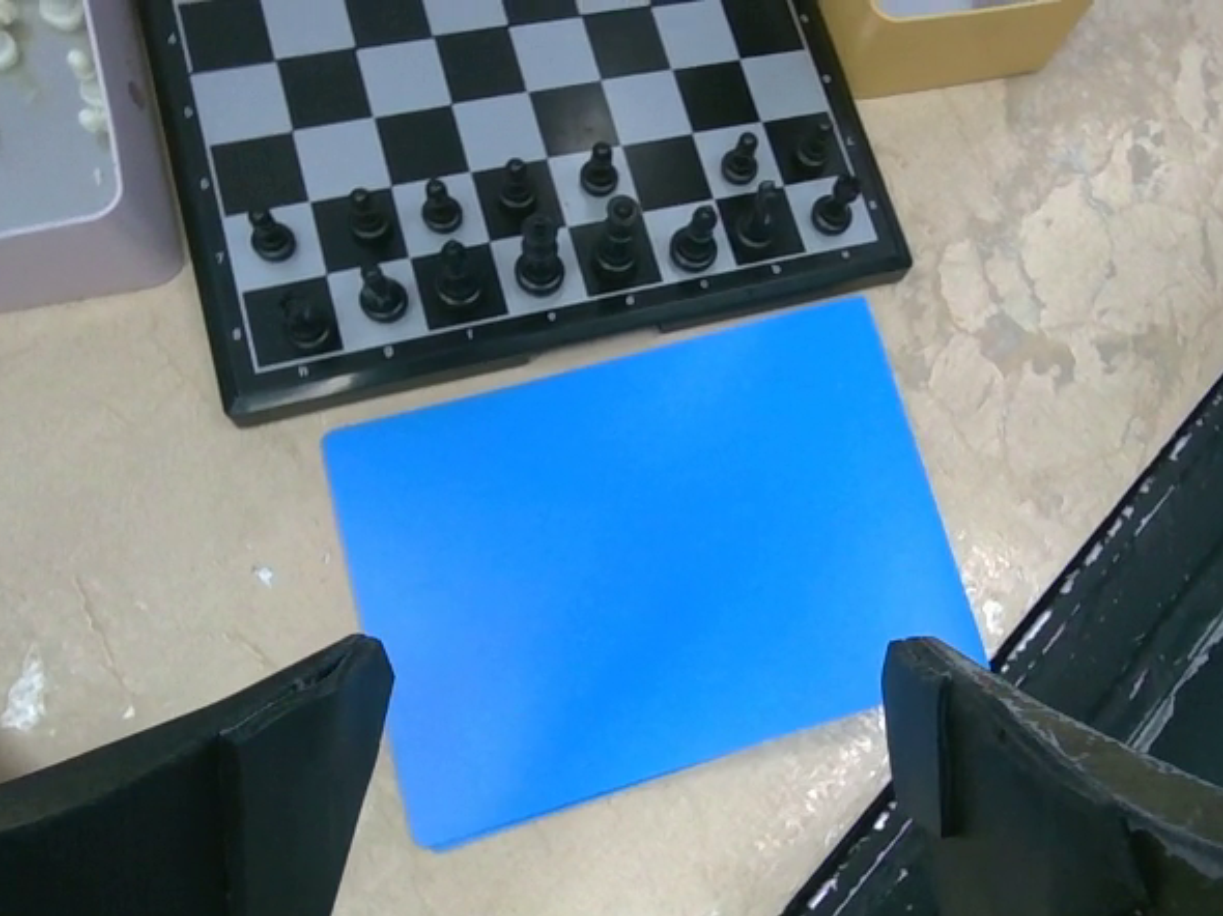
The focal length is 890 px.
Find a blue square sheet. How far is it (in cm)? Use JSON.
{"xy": [639, 529], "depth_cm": 34.5}
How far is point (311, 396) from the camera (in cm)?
32.9
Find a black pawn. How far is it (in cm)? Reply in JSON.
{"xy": [274, 239], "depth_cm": 33.0}
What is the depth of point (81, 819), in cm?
7.3
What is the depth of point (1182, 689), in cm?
36.8
